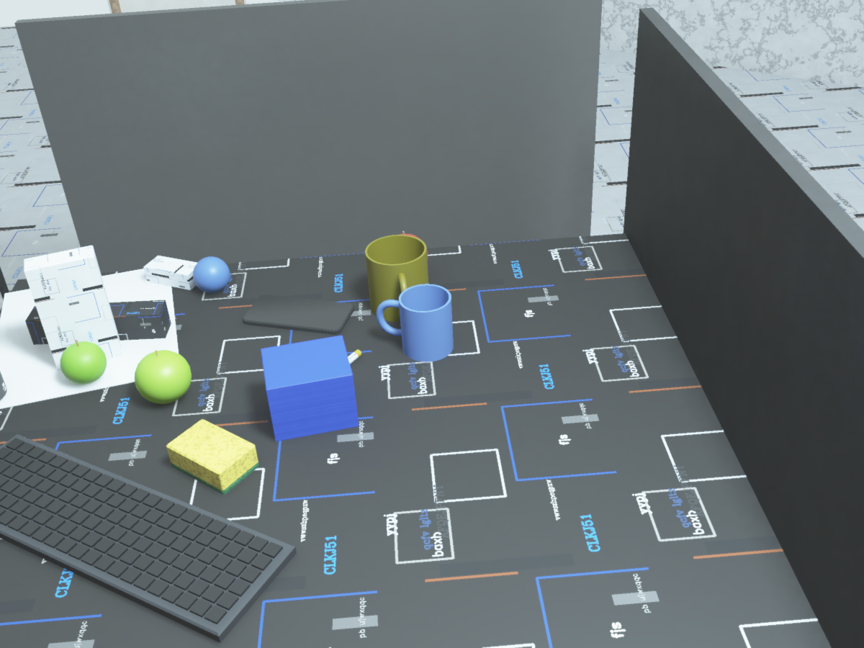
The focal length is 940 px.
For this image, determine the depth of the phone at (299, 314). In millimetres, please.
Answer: ~1408 millimetres
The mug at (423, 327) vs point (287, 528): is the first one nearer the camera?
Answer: No
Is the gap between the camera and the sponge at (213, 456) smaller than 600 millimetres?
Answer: No
